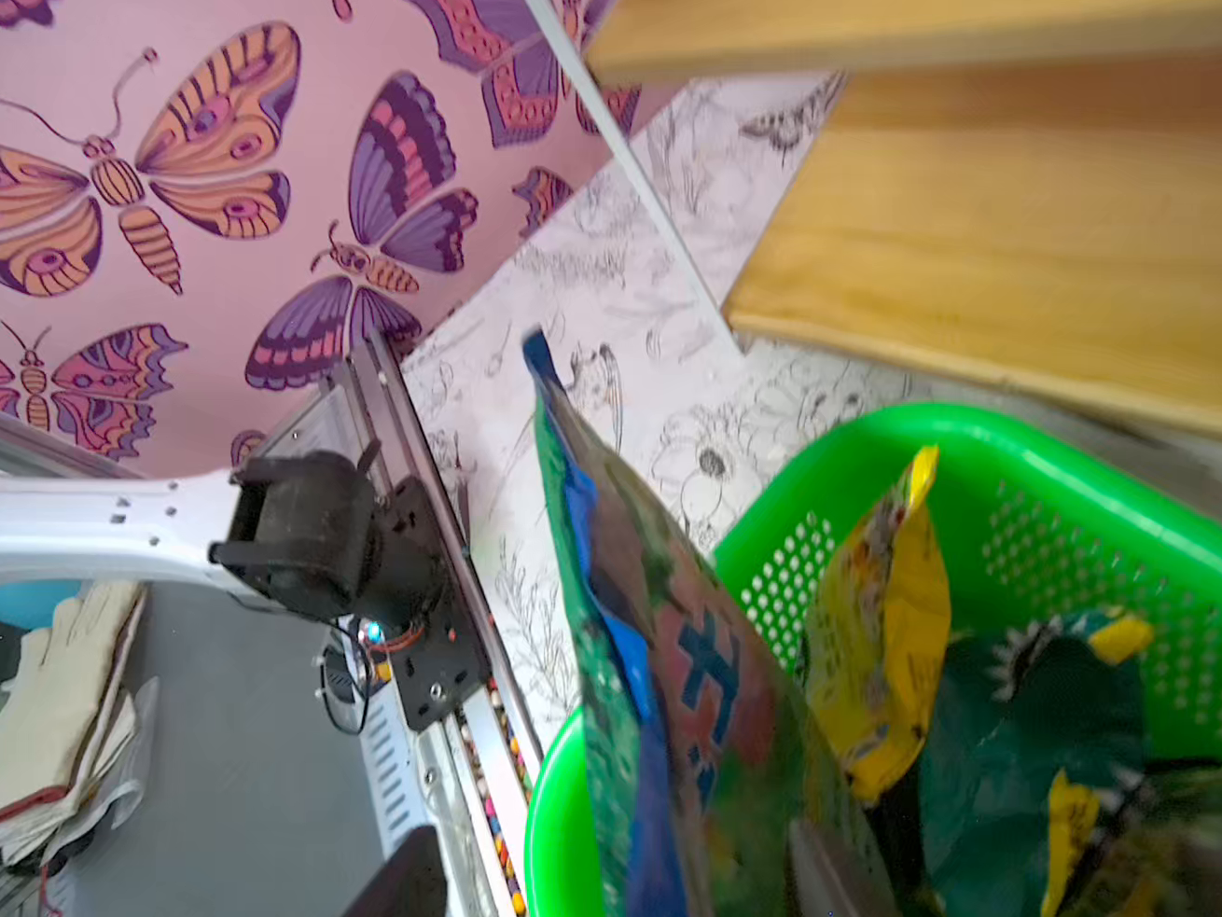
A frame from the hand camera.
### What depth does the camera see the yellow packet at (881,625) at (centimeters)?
20.5 centimeters

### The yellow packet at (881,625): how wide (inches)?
2.0 inches

